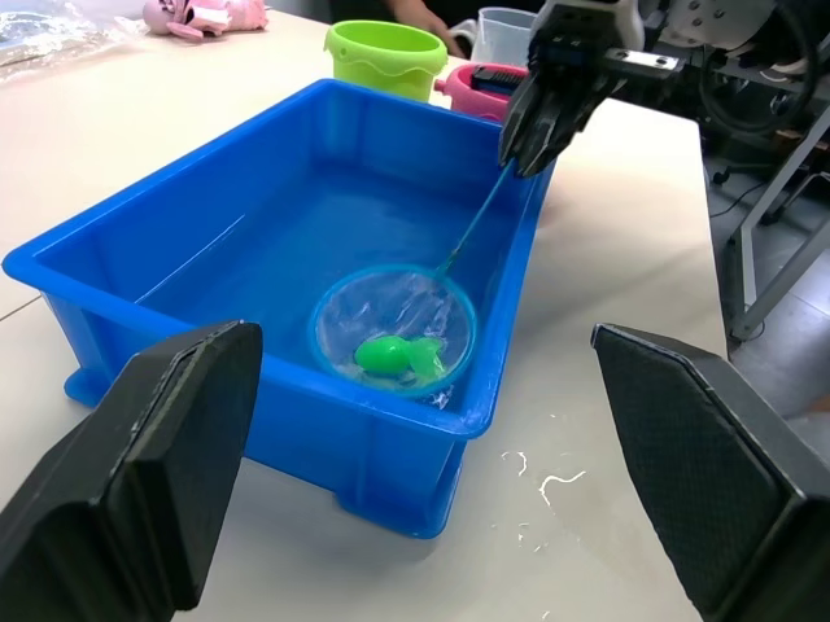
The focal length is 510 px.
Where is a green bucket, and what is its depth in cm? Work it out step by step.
Pixel: (387, 57)
Edge pixels: (326, 40), (440, 70)
Apparent size = √((440 − 326)² + (70 − 40)²) = 118 px
Real size ≈ 10.2 cm
Distance = focal length × real size ÷ apparent size = 510 × 10.2 ÷ 118 = 44.1 cm
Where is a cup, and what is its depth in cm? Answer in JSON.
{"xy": [485, 35], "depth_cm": 54.5}
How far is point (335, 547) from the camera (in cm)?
18.2
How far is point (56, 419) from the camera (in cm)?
19.9
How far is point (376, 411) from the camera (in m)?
0.15
